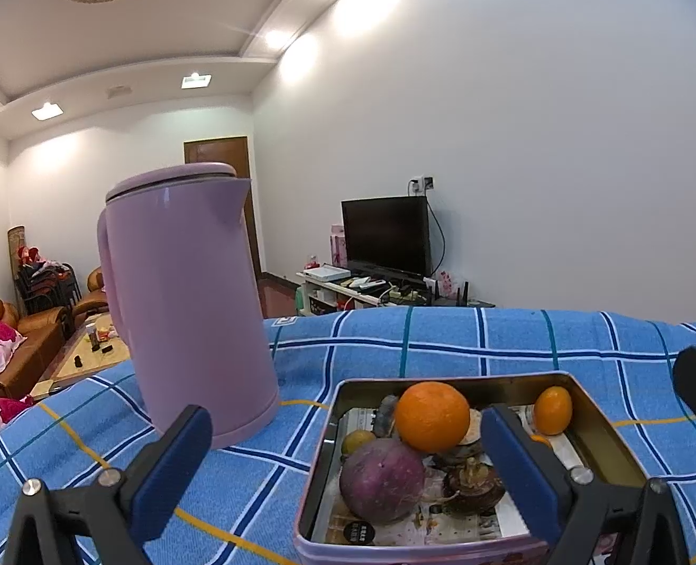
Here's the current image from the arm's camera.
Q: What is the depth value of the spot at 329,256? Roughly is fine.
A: 285 centimetres.
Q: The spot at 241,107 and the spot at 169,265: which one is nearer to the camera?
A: The spot at 169,265.
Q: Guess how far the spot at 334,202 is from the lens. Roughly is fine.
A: 264 centimetres.
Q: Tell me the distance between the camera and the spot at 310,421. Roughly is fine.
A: 27 centimetres.
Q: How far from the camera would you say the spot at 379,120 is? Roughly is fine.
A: 198 centimetres.
